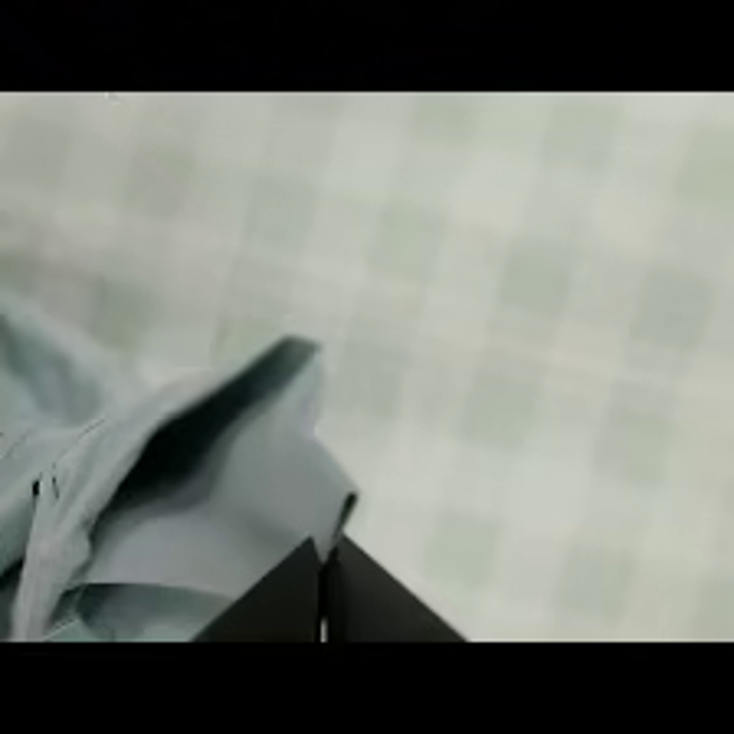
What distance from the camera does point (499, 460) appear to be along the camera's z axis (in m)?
0.45

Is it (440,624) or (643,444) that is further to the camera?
(643,444)

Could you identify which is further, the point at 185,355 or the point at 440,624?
the point at 185,355

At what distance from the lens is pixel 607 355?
17.47 inches

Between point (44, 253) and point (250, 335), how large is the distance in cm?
14.1

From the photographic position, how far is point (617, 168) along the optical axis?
435 mm

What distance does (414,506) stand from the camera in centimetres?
45.2

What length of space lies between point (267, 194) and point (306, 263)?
4.8cm

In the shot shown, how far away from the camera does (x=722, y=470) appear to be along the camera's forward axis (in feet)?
1.44

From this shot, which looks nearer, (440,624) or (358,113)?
(440,624)

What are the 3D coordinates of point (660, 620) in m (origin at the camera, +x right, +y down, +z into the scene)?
(0.199, 0.124, 0.440)

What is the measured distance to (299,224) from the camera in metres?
0.46

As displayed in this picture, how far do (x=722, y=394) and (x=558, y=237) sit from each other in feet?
0.43

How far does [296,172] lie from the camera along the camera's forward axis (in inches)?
17.84

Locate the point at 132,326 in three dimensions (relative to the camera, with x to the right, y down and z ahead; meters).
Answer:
(-0.116, -0.051, 0.468)

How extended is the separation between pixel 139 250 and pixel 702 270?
335 millimetres

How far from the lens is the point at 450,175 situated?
1.460ft

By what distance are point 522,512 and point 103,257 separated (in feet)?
0.98

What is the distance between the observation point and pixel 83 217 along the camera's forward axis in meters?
0.47

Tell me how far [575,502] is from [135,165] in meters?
0.34

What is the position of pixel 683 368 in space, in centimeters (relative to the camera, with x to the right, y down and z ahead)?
(21.3, -2.3, 44.0)
